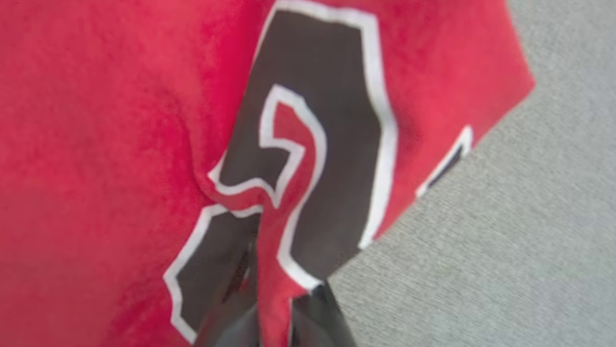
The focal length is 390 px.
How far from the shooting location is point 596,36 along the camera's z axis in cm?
23.0

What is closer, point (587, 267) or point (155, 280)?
point (155, 280)

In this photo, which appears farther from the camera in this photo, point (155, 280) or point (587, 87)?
point (587, 87)

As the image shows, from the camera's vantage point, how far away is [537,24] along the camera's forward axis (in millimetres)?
211

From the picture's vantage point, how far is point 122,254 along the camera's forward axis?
11.7 cm

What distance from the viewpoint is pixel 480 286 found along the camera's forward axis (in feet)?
0.620

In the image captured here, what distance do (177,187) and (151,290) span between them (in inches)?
1.40

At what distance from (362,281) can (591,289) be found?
0.446 feet

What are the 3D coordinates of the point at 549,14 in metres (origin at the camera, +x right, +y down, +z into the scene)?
(0.121, -0.080, 0.216)

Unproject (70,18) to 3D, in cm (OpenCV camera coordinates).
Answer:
(-7.1, -4.7, 11.2)

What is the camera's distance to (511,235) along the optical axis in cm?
19.6

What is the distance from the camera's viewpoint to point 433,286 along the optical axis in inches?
7.08

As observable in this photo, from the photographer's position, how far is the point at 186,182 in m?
0.122

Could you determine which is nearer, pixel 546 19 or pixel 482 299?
pixel 482 299

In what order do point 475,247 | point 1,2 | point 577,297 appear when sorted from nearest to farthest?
point 1,2 < point 475,247 < point 577,297

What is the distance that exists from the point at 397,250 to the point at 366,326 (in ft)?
0.118

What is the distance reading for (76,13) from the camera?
11.2cm

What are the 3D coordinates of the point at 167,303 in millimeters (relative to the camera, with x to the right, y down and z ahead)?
(-46, 43, 120)

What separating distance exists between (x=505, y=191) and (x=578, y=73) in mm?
81

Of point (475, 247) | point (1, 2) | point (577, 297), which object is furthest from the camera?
point (577, 297)

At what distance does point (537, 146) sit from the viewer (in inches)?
8.08

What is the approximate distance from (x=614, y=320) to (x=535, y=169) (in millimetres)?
102

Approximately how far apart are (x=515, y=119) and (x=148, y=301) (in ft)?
0.603
